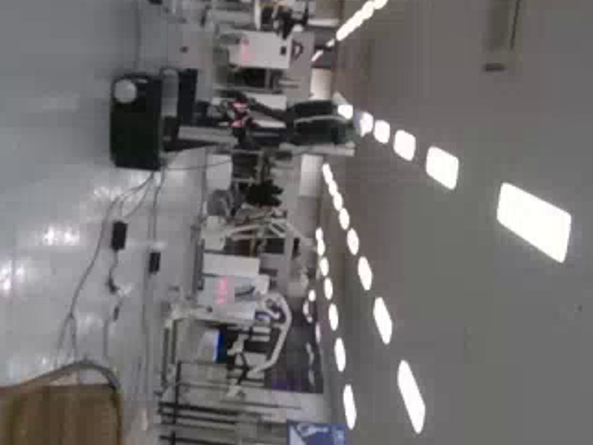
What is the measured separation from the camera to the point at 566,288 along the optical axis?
13.413 ft

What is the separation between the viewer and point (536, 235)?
4501 mm

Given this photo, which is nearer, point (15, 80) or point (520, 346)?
point (15, 80)

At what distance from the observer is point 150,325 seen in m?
6.594

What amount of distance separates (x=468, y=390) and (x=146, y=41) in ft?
11.628

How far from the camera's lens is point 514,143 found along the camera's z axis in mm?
5051

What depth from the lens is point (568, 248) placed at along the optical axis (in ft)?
13.424

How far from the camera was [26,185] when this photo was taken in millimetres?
3048

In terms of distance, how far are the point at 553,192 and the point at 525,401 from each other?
49.53 inches

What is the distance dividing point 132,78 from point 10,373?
2.087m

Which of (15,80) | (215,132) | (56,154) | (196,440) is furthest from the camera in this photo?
(196,440)

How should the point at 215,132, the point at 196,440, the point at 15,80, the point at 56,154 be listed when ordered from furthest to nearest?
1. the point at 196,440
2. the point at 215,132
3. the point at 56,154
4. the point at 15,80

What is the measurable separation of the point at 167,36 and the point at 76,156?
99.22 inches

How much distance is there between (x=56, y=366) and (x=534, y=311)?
278.1cm

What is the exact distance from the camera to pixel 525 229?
4.713 meters

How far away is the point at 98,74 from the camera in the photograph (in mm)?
4020

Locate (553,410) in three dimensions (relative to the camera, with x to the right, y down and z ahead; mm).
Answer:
(1384, 1020, 4147)

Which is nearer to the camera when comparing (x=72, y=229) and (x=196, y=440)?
(x=72, y=229)

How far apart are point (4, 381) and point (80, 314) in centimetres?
110.4

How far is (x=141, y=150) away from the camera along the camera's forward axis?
4447 mm

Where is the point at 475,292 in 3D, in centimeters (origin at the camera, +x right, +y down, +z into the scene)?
(132.4, 51.8, 561.1)

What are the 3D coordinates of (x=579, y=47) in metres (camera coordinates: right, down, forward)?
(1.569, -0.985, 4.150)

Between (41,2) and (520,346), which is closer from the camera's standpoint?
(41,2)
